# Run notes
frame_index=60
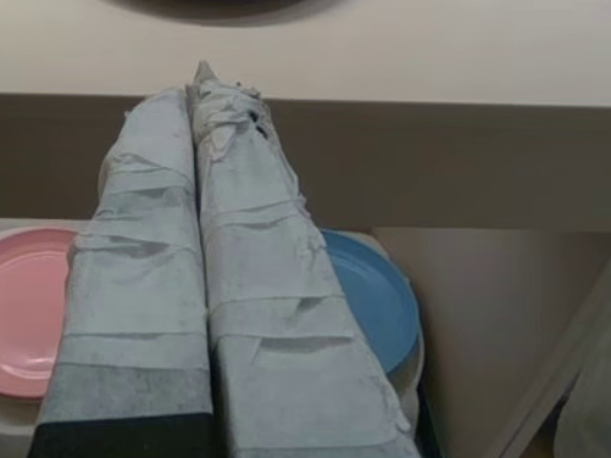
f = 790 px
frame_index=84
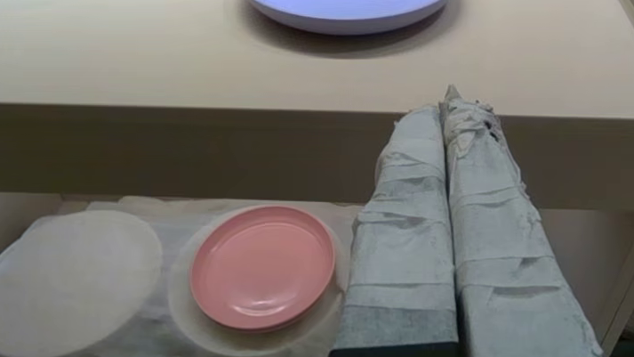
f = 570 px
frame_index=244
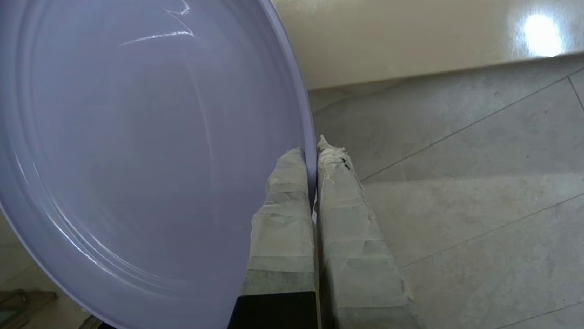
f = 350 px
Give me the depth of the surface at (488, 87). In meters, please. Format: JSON {"answer_m": 0.982}
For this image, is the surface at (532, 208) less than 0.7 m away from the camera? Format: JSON {"answer": false}
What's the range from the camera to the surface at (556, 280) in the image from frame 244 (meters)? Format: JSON {"answer_m": 1.057}
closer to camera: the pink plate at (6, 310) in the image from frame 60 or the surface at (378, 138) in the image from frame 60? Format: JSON {"answer": "surface at (378, 138) in the image from frame 60"}
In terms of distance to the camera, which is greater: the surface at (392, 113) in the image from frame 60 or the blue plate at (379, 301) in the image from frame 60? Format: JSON {"answer": "blue plate at (379, 301) in the image from frame 60"}
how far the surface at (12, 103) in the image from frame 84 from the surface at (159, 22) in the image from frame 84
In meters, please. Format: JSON {"answer_m": 0.128}
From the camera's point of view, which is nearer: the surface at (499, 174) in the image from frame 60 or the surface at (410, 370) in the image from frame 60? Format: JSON {"answer": "surface at (499, 174) in the image from frame 60"}
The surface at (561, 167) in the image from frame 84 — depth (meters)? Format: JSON {"answer_m": 0.390}
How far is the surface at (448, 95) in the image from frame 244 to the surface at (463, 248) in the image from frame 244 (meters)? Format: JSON {"answer_m": 0.481}
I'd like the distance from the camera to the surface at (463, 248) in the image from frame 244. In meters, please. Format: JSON {"answer_m": 1.099}
